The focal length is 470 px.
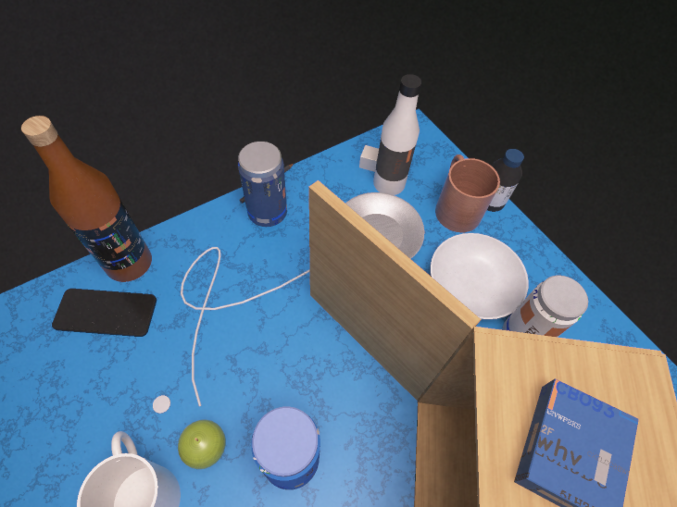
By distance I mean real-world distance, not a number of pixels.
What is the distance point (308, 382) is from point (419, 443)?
0.176 m

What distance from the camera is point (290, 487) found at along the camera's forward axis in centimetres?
57.4

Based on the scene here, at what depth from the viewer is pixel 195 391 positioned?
2.195 ft

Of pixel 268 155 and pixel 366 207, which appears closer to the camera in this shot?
pixel 268 155

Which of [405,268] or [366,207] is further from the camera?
[366,207]

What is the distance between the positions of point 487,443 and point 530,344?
102 millimetres

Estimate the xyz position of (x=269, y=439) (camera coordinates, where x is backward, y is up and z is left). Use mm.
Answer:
(-505, -201, 75)

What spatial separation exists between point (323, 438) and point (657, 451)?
39.4 cm

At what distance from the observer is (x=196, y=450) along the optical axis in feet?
1.912

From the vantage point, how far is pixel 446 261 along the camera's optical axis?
0.791m

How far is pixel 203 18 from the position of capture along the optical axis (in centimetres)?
237.2

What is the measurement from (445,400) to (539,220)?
1.369 meters

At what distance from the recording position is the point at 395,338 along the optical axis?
1.954 ft

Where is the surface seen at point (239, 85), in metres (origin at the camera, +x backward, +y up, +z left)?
(-2.132, 0.760, 0.448)

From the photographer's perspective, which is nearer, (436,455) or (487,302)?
(436,455)

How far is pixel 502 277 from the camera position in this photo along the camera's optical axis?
78.5 cm

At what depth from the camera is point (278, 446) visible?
0.502 meters
